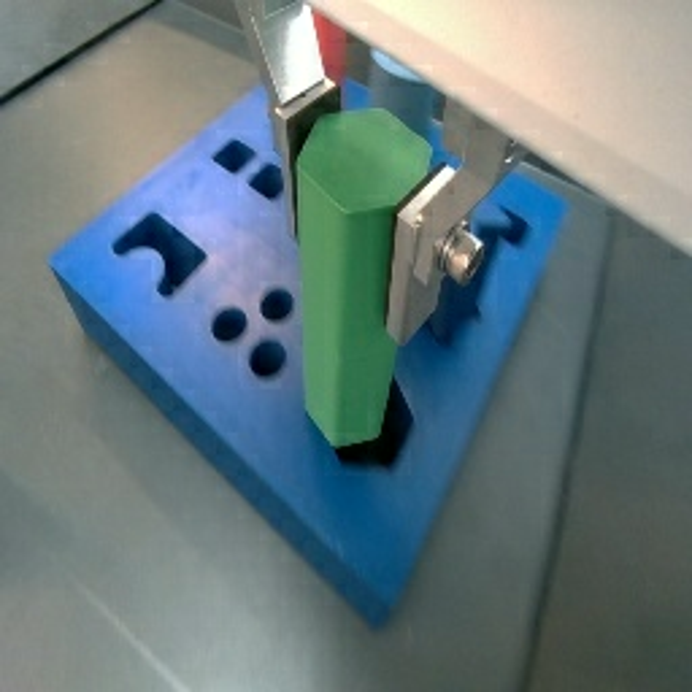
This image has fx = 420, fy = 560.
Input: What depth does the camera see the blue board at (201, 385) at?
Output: Approximately 203 millimetres.
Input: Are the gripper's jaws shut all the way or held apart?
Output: Held apart, partly open
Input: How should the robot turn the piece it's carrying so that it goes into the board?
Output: Line up its six flat sides with the matching hole before pushing it down.
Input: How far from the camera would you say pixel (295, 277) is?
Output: Approximately 237 millimetres.
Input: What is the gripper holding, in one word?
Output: Prism
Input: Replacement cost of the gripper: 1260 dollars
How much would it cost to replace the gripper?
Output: Replacing the gripper would cost 1260 dollars.
